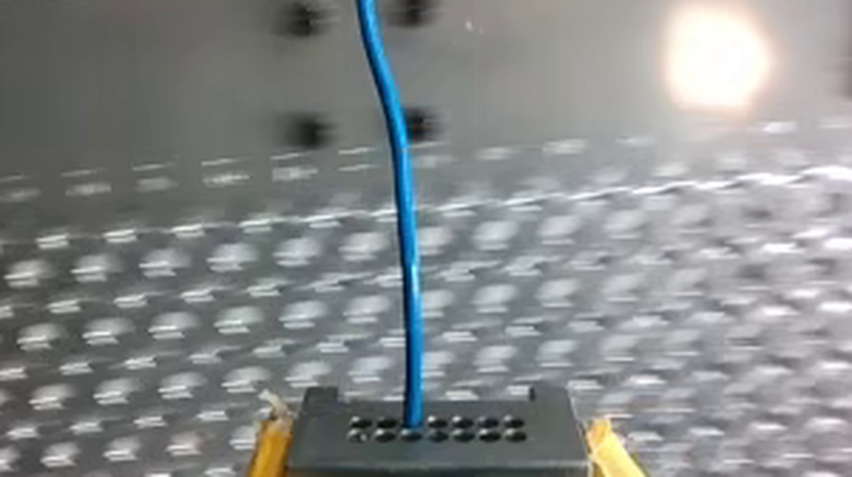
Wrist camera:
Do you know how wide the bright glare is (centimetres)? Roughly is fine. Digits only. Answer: 3
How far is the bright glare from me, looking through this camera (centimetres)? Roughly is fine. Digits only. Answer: 24
